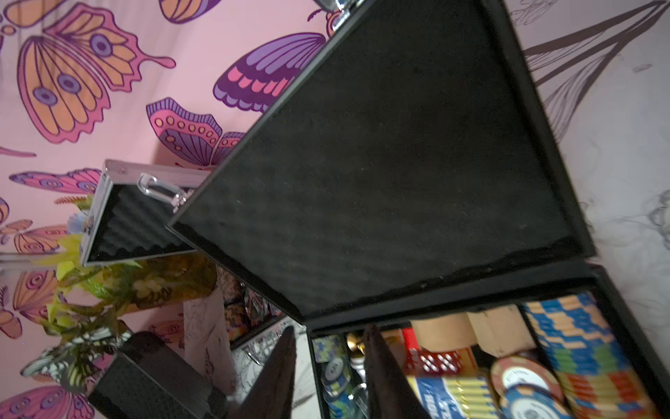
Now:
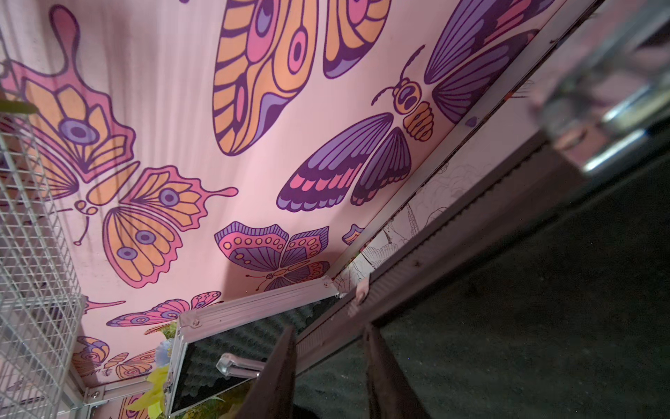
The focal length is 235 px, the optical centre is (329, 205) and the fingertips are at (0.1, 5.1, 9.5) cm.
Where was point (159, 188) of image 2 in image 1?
[91, 31]
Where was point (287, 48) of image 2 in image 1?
out of view
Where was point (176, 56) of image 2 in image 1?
out of view
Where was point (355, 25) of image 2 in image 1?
out of view
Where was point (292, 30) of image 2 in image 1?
out of view
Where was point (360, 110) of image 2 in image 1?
[297, 22]
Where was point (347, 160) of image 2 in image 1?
[283, 69]
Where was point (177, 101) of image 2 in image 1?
out of view
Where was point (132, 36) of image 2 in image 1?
out of view
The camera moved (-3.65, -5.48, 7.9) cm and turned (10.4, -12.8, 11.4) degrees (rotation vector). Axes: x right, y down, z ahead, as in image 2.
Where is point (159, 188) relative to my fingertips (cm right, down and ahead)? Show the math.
Same point in image 1: (91, 31)
Lens distortion: small, but non-square pixels can throw off triangulation
Estimated depth ≈ 23.4 cm
Right of the camera ≈ -16.9 cm
Down from the camera ≈ -1.5 cm
From the fingertips = (right, down, depth) - fingertips = (-16.9, -1.5, 23.4) - (0.1, 5.1, 9.5) = (-17.0, -6.6, 13.9) cm
Between the fingers? no
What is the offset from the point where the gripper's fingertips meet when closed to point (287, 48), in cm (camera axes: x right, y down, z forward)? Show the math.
Same point in image 1: out of view, so can't triangulate
Estimated depth ≈ 17.8 cm
Right of the camera ≈ -3.1 cm
Down from the camera ≈ -11.1 cm
From the fingertips = (right, down, depth) - fingertips = (-3.1, -11.1, 17.8) - (0.1, 5.1, 9.5) = (-3.2, -16.2, 8.3) cm
Between the fingers? no
